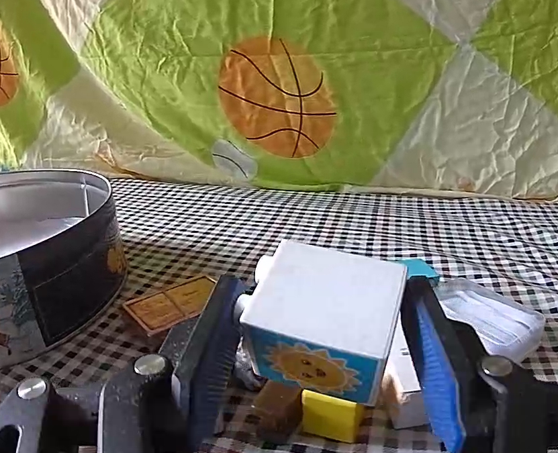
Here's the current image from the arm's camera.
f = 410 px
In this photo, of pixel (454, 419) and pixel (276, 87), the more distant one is pixel (276, 87).
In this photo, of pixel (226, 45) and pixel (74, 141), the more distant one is pixel (74, 141).
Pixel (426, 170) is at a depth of 519 mm.
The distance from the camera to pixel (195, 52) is 500 mm.
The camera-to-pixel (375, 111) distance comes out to 496 mm.
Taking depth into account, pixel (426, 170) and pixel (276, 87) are 225 mm apart.
